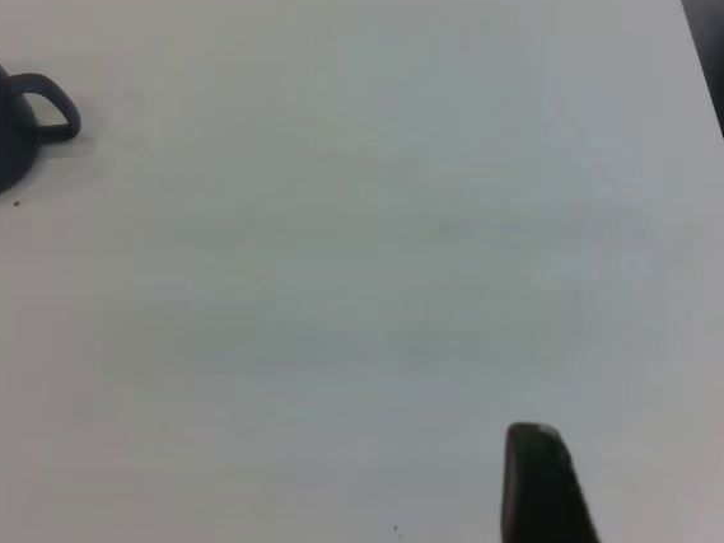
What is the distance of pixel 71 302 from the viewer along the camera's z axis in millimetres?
528

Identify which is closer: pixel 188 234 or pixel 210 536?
pixel 210 536

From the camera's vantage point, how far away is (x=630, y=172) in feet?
1.854

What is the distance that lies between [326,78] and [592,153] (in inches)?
8.42

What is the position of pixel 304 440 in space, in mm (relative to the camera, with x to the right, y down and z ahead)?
(-35, 104, 478)

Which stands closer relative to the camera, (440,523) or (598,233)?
(440,523)

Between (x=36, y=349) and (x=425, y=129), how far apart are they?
0.315 meters

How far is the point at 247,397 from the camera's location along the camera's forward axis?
493 millimetres

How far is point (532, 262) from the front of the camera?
533 mm

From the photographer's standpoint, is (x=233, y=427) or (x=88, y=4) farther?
(x=88, y=4)

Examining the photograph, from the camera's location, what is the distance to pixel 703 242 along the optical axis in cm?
53.6

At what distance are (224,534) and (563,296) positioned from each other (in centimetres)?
26.2

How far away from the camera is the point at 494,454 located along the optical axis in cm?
47.1

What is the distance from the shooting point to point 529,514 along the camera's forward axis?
9.6cm

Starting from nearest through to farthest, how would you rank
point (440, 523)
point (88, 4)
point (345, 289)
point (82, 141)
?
point (440, 523) < point (345, 289) < point (82, 141) < point (88, 4)

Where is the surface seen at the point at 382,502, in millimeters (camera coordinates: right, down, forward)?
(12, 137, 460)

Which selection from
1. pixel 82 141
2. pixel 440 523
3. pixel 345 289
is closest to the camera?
pixel 440 523

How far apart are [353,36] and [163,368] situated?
0.312m

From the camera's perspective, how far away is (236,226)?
1.812 feet

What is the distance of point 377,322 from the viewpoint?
1.688 feet

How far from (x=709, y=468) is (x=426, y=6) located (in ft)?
1.365

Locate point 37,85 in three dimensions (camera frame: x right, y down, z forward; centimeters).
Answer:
(-22.6, -13.0, 54.8)

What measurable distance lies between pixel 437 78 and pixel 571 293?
0.684ft
